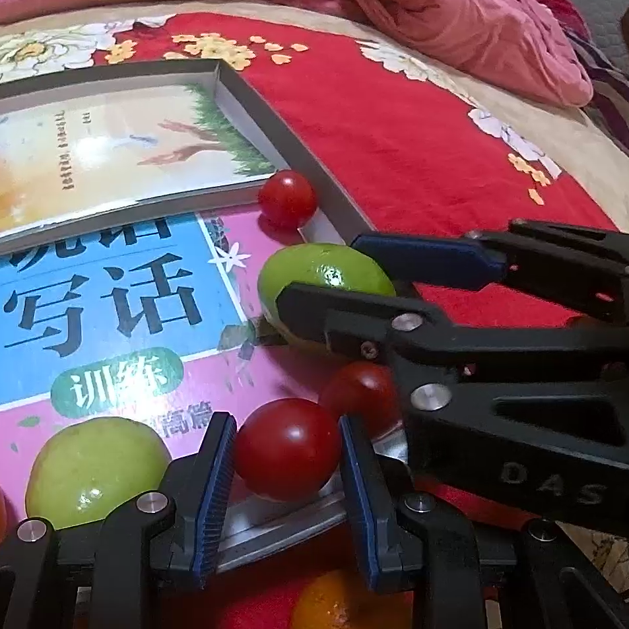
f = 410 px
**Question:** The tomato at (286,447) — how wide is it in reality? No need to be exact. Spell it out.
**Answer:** one inch

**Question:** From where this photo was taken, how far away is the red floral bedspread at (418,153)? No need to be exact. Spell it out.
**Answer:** eleven inches

